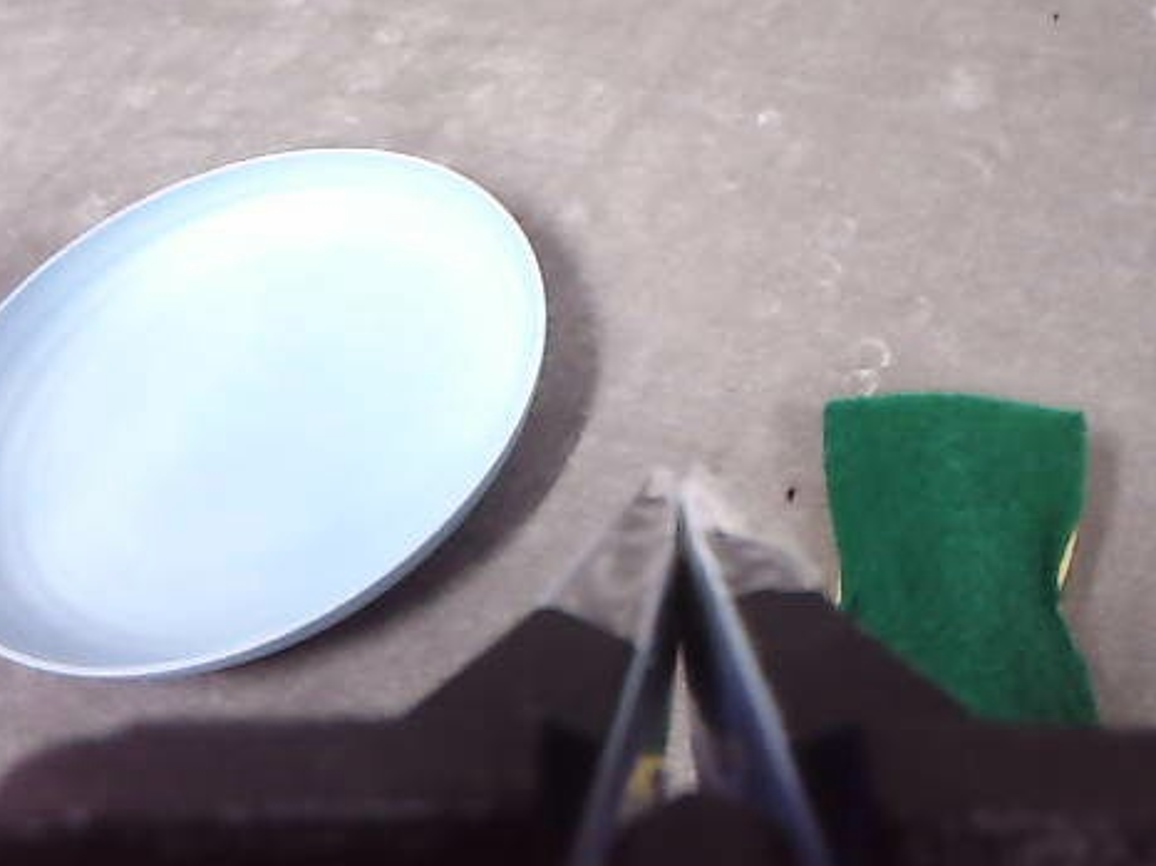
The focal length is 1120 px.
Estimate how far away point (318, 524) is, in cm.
32.5
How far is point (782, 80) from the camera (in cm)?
43.6
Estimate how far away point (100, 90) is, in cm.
49.2
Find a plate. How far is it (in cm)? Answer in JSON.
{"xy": [256, 390], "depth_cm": 36.1}
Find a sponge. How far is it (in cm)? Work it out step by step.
Location: (951, 490)
Edges: (842, 564), (1065, 556)
Span in the image = √((1065 - 842)² + (564 - 556)²) = 223 px
Actual span ≈ 5.5 cm
Distance from the camera = focal length × actual span / span in the image = 1120 × 5.5 / 223 = 27.6 cm
